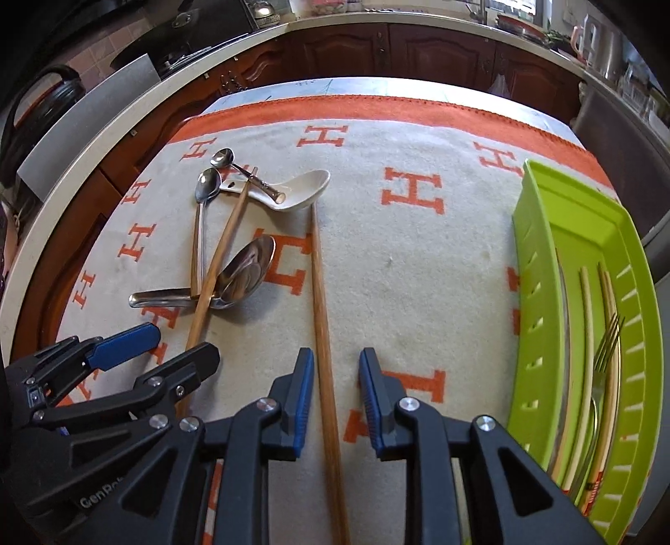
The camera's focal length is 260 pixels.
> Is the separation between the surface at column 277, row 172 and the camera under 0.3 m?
yes
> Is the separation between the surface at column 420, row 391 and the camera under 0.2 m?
yes
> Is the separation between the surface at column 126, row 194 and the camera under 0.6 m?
yes
